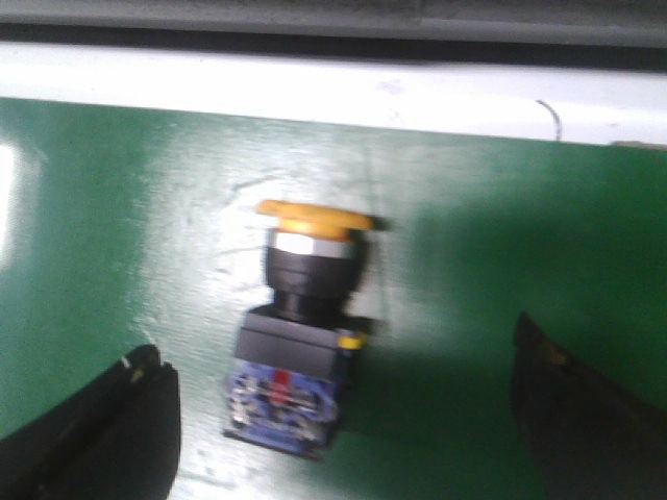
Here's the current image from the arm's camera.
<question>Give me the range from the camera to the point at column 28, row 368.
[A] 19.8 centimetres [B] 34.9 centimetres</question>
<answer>A</answer>
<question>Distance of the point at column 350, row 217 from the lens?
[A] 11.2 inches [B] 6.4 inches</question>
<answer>B</answer>
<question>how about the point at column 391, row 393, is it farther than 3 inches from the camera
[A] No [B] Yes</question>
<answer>B</answer>
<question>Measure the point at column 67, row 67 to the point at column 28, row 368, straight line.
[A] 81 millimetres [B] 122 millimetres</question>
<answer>B</answer>
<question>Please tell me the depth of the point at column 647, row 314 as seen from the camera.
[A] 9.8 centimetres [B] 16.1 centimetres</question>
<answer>B</answer>
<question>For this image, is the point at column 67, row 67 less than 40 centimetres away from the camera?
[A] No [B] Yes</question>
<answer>B</answer>
